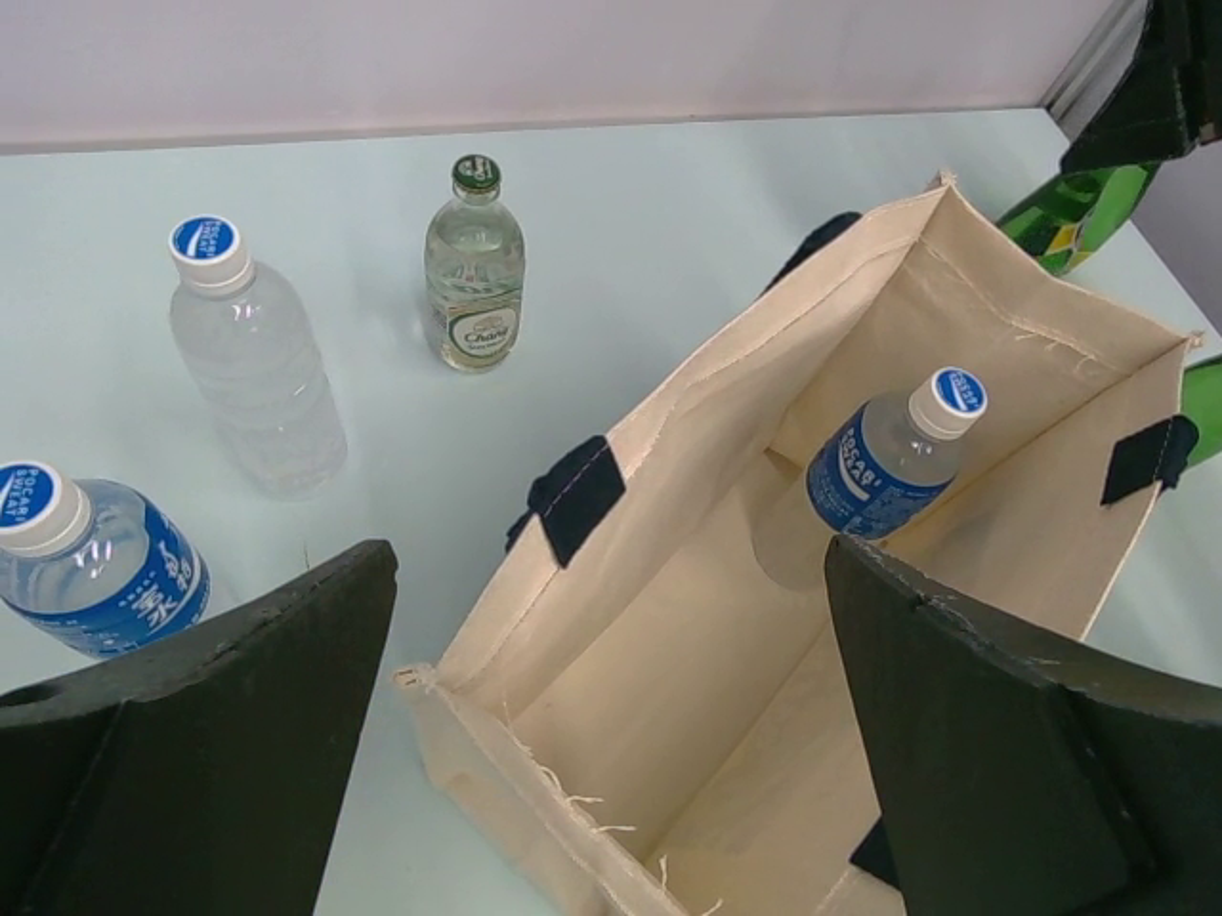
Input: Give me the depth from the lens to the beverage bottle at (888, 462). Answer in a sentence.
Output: The beverage bottle at (888, 462) lies at roughly 38.1 centimeters from the camera.
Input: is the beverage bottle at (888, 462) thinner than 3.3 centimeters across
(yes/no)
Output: no
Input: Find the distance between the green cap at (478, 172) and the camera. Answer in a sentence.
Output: From where the picture was taken, the green cap at (478, 172) is about 42.3 centimeters away.
